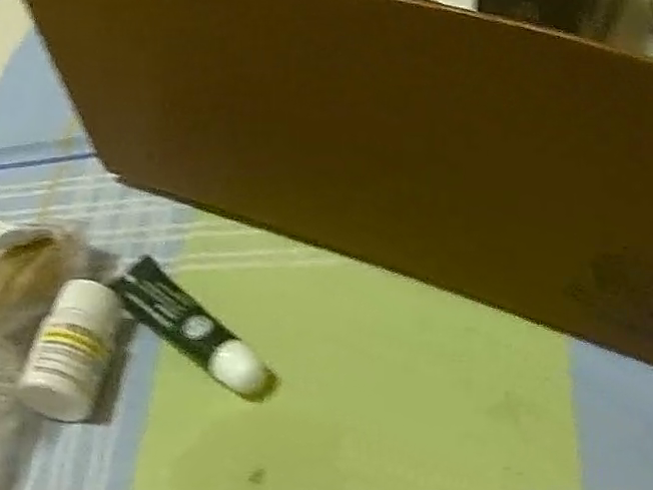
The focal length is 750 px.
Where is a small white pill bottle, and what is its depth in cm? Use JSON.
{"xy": [69, 356], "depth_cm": 24.7}
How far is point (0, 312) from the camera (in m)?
0.24
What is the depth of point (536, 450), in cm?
22.4
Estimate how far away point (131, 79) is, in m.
0.25
